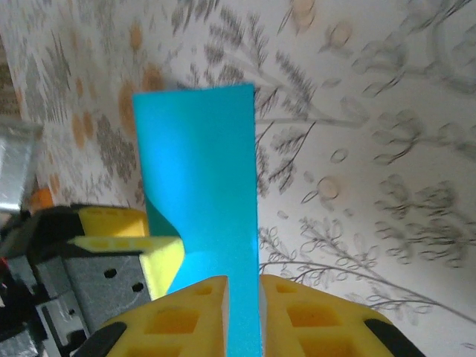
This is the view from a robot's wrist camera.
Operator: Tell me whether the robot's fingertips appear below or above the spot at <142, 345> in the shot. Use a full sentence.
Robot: The robot's fingertips appear above the spot at <142, 345> in the shot.
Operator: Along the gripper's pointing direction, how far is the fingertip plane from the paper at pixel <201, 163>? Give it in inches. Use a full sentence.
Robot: The fingertips would draw level with the paper at pixel <201, 163> after a forward move of 3.0 in.
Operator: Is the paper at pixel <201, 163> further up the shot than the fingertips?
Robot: Yes.
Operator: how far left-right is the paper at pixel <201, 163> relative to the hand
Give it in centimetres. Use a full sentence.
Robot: The off-center distance of the paper at pixel <201, 163> from the gripper centerline is 2.2 cm to the left.
